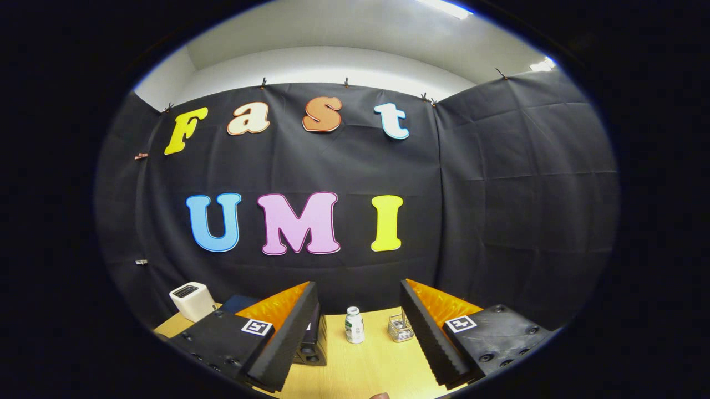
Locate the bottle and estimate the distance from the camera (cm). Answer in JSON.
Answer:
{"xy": [354, 325], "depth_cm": 44.7}

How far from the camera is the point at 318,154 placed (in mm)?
825

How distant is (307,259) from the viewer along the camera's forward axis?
775 mm

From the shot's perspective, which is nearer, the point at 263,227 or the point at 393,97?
the point at 263,227

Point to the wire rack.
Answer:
(399, 328)

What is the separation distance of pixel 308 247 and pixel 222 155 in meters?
0.69

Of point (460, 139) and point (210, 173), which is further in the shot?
point (460, 139)

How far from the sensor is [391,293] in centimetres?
86.4

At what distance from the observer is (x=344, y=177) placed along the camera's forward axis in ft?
2.79

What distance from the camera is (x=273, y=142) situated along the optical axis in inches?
29.91

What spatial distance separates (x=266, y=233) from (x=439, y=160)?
108.0 centimetres

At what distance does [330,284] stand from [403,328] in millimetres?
438

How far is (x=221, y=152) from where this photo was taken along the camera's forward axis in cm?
68.1

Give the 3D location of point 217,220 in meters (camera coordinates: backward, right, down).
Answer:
(-0.671, -0.683, 0.077)

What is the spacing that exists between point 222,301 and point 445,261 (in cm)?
130.0

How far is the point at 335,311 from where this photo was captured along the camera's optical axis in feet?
2.56

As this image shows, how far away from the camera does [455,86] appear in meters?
1.24

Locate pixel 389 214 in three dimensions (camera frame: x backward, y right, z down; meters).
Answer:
(-0.897, 0.148, 0.045)

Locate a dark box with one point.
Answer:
(312,346)

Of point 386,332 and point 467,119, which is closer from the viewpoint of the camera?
point 386,332
